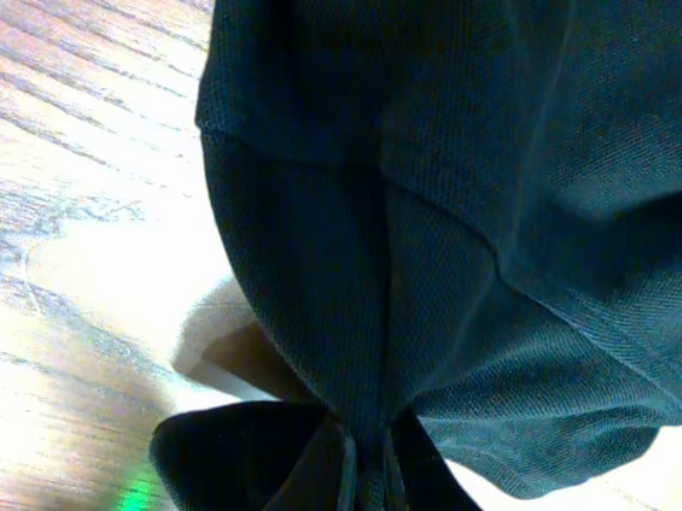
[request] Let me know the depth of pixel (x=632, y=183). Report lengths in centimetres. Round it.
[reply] 12 centimetres
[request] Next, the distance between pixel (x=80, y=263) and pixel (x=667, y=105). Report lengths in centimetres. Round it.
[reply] 17 centimetres
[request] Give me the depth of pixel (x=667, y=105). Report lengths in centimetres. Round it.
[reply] 11 centimetres
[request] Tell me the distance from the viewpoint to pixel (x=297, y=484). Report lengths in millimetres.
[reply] 61 millimetres
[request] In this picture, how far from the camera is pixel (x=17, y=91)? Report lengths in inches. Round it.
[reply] 5 inches
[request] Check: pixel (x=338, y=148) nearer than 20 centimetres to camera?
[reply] yes
